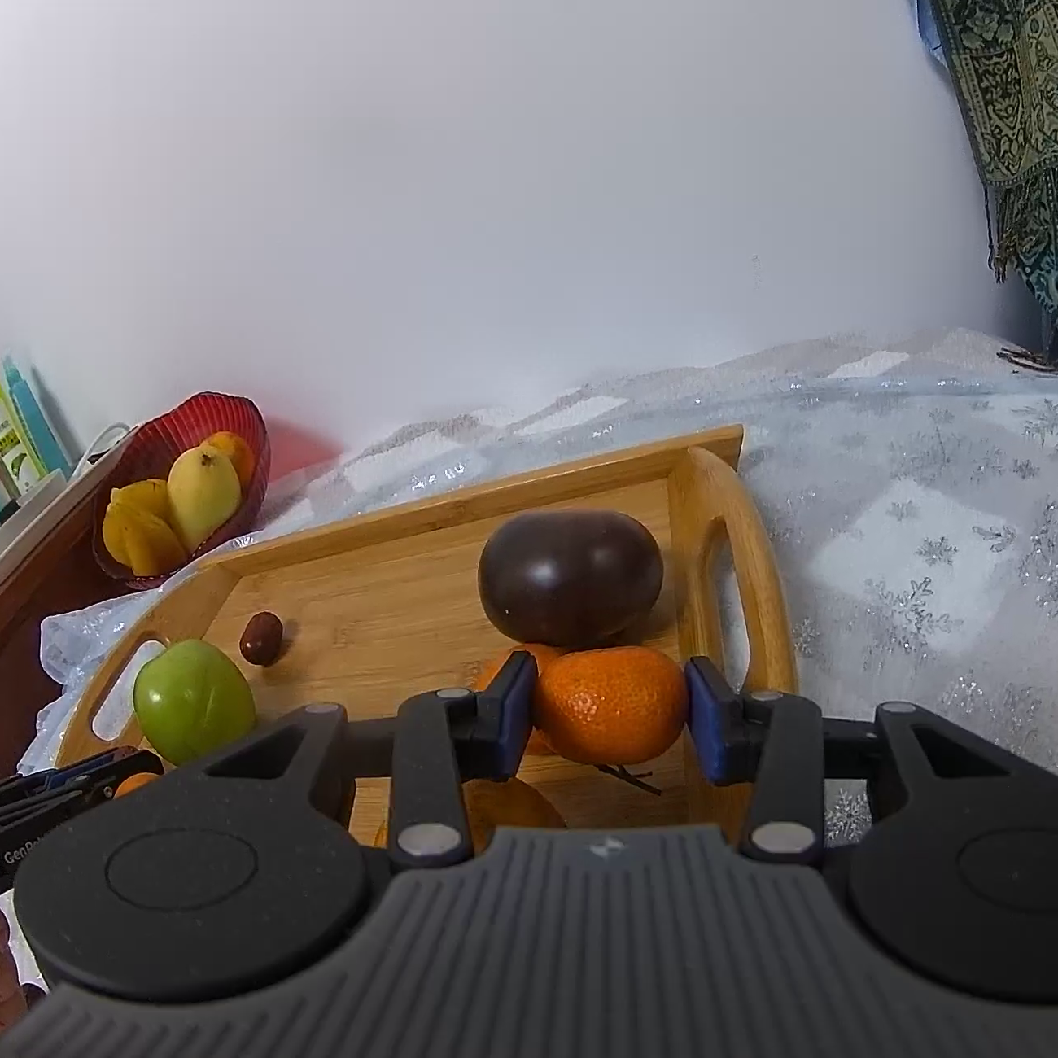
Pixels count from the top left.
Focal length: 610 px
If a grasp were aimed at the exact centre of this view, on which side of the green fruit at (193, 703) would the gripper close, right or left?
Right
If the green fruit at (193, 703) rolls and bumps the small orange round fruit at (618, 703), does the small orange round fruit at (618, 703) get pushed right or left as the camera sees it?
Right
